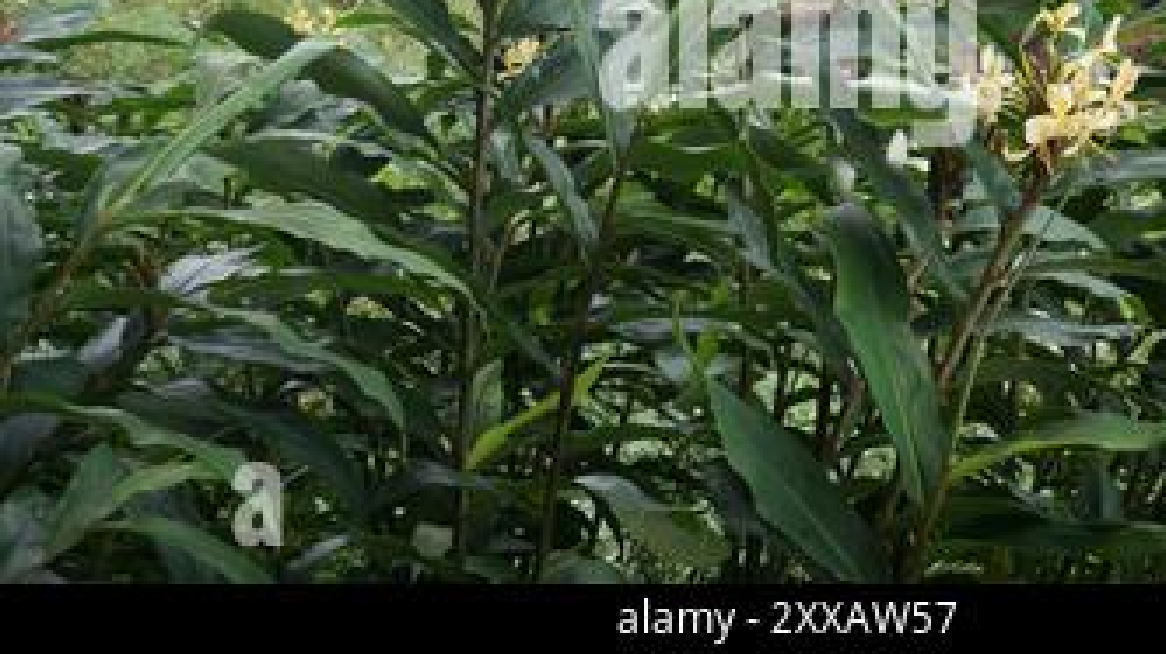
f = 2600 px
Give me the longest visible dimension of the yellow ginger flower at 1073,89. 0.6 feet.
Tell me the width of the yellow ginger flower at 1073,89 in the real world. 0.4 feet.
